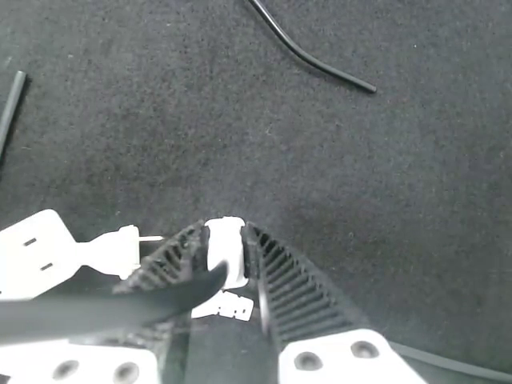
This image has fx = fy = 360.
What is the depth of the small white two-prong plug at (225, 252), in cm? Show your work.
True size ≈ 1.3 cm
Opposite edges: (207, 254), (243, 252)
Apparent size = √((243 − 207)² + (254 − 252)²) = 36 px
Depth = focal length × true size / apparent size = 360 × 1.3 / 36 = 13.0 cm
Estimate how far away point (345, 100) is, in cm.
19.1
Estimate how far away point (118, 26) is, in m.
0.196
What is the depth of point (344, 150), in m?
0.186
